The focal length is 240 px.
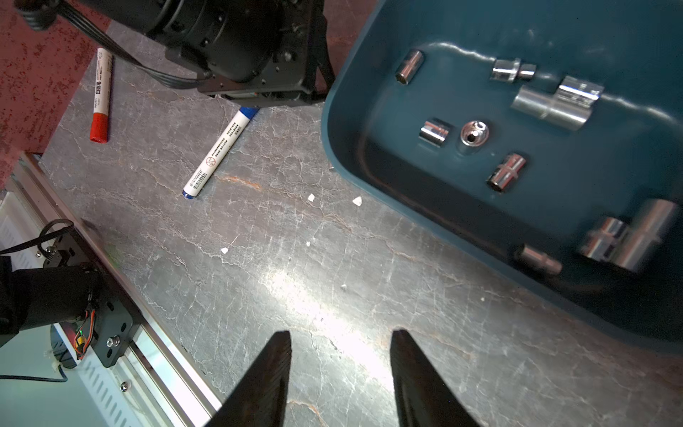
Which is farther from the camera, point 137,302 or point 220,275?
point 137,302

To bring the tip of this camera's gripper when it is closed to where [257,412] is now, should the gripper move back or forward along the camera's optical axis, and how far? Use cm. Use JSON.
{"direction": "back", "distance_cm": 3.2}

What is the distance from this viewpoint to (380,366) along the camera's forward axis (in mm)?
206

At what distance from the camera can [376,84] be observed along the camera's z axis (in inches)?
9.06

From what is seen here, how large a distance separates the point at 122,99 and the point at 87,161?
106mm

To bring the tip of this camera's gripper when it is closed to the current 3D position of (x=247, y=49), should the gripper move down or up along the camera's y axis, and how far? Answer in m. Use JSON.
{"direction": "up", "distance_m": 0.141}

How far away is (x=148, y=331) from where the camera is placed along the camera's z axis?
28.7 centimetres

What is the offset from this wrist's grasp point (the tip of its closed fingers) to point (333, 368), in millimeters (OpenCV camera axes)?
(-3, 84, 122)

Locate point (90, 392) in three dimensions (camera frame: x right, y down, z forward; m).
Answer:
(-0.311, 0.215, 0.301)

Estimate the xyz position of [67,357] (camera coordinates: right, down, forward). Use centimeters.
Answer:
(-35.5, 18.2, 31.5)

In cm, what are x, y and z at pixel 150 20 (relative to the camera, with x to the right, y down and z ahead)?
(-8.8, -8.4, 11.3)

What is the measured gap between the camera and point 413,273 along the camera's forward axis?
20.8 centimetres

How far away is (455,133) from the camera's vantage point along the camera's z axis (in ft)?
0.690

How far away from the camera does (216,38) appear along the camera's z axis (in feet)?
0.429

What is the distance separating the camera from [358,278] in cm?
22.2

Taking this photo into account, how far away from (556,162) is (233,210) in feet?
0.997

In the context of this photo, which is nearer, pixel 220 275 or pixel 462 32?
pixel 462 32

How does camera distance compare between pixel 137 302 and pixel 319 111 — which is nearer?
pixel 319 111

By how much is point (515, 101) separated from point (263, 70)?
0.634 feet

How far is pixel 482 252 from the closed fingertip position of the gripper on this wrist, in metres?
0.097

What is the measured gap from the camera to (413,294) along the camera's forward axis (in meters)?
0.206

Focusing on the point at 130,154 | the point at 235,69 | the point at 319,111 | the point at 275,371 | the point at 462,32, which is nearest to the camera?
the point at 275,371

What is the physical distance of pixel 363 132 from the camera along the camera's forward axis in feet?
0.773

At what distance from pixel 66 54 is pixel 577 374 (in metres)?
0.781

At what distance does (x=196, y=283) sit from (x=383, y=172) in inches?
9.43

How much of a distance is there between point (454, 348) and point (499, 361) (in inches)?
1.25

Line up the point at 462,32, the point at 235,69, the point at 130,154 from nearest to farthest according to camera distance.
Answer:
the point at 235,69, the point at 462,32, the point at 130,154
